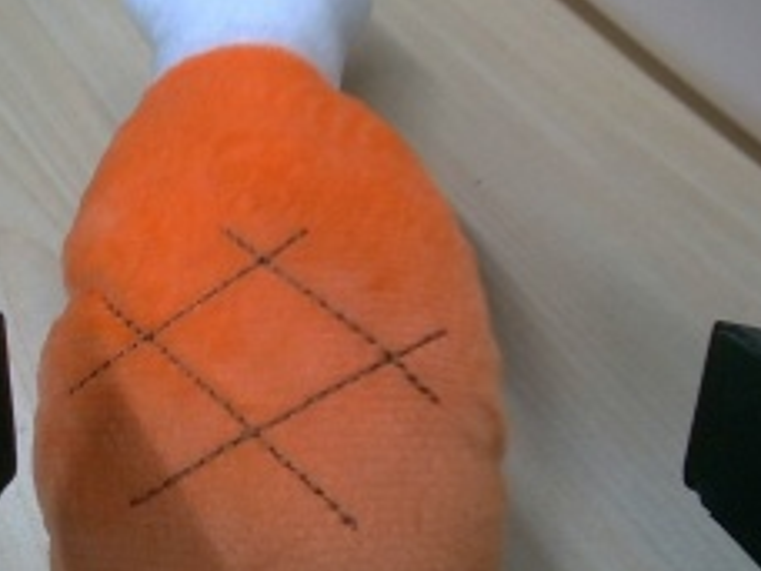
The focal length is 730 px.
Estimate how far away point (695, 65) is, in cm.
15.3
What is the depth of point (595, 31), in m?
0.18
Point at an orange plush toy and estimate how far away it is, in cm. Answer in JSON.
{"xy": [268, 419], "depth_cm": 9.7}
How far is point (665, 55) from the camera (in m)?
0.16
